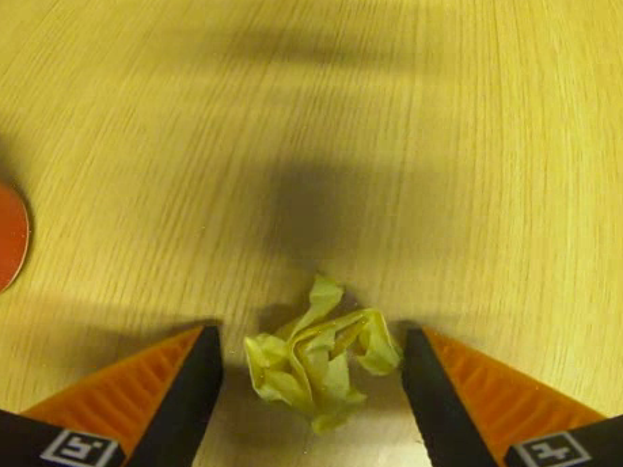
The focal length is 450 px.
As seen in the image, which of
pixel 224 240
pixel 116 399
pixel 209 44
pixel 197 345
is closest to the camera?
pixel 116 399

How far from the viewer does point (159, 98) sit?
16.9 centimetres

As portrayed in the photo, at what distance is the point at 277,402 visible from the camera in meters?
0.142

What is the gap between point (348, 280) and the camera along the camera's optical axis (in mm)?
153

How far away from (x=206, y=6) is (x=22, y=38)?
0.112 m

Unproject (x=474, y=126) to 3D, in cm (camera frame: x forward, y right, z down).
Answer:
(16.9, 7.0, -4.9)

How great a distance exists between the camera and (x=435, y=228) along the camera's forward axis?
158 millimetres

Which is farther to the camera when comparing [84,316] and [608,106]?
[608,106]

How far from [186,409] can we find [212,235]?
74 mm

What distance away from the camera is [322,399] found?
135 mm

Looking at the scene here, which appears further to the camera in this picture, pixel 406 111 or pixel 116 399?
pixel 406 111

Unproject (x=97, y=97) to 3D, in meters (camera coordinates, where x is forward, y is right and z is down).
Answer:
(0.169, -0.098, -0.067)

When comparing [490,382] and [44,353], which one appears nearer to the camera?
[490,382]

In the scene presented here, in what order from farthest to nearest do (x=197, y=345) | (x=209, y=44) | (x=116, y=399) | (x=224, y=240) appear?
(x=209, y=44) → (x=224, y=240) → (x=197, y=345) → (x=116, y=399)

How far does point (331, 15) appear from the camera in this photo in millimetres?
181

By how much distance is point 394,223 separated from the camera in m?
0.159

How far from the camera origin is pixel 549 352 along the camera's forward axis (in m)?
0.147

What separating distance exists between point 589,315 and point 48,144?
248 millimetres

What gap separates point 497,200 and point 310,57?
10.6 cm

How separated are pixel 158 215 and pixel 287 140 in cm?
6.0

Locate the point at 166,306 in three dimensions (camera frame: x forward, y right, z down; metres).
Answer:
(0.150, -0.052, 0.031)

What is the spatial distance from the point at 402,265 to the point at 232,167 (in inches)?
3.00

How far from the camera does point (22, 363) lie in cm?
14.2
